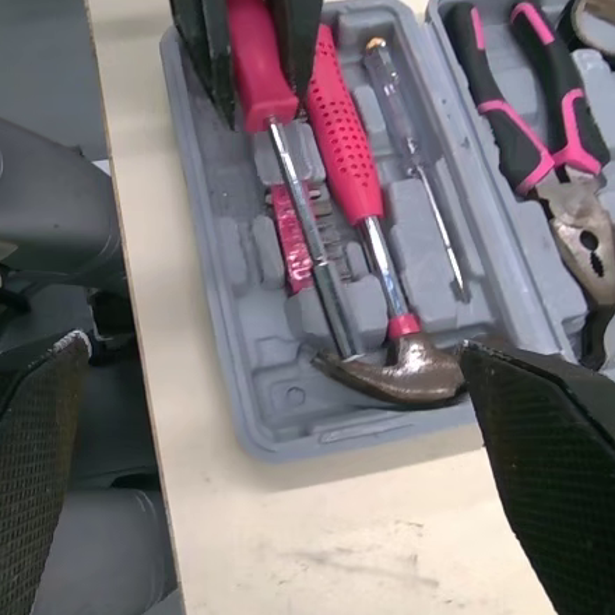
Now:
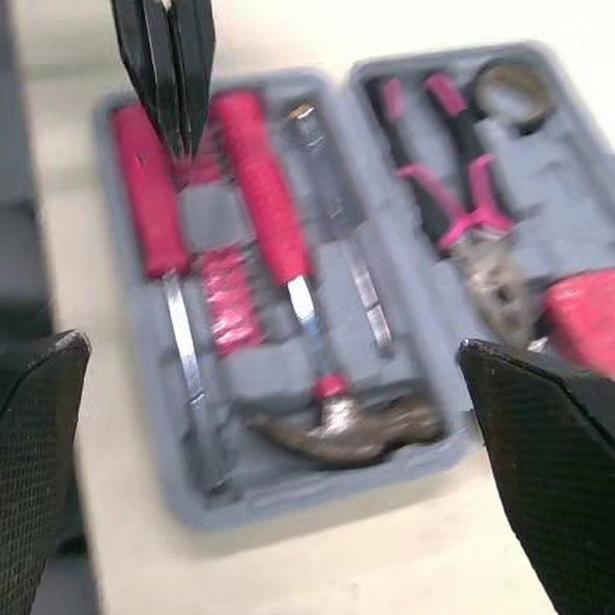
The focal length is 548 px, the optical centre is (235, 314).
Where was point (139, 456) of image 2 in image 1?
[207, 389]
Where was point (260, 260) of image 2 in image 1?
[331, 198]
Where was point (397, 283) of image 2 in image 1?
[476, 223]
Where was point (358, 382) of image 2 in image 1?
[432, 323]
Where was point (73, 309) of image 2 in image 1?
[142, 243]
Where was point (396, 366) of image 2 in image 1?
[471, 308]
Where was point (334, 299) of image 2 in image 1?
[409, 238]
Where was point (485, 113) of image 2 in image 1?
[577, 45]
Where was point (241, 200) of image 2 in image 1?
[313, 135]
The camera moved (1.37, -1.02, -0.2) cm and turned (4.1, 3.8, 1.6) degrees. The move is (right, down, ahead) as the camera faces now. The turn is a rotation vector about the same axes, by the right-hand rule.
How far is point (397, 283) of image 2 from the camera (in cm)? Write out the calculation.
Same point in image 1: (476, 223)
Lens distortion: small
With the camera's turn undone = (476, 223) rotated by (-4.1, -3.8, -1.6) degrees = (430, 259)
Parallax in x = 430 - 397 = 33 px
Pixels from centre = 430 - 235 = 195 px
Depth = (focal length × move right - pixels from centre × move ahead) / parallax = (548 × 1.37 - 195 × (-0.2)) / 33 = (750.76 - (-39)) / 33 = 789.76 / 33 = 23.9 cm
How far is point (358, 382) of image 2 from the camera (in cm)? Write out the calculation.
Same point in image 1: (432, 323)
Lens distortion: small
With the camera's turn undone = (432, 323) rotated by (-4.1, -3.8, -1.6) degrees = (393, 357)
Parallax in x = 393 - 358 = 35 px
Pixels from centre = 393 - 235 = 158 px
Depth = (focal length × move right - pixels from centre × move ahead) / parallax = (548 × 1.37 - 158 × (-0.2)) / 35 = (750.76 - (-31.6)) / 35 = 782.36 / 35 = 22.4 cm
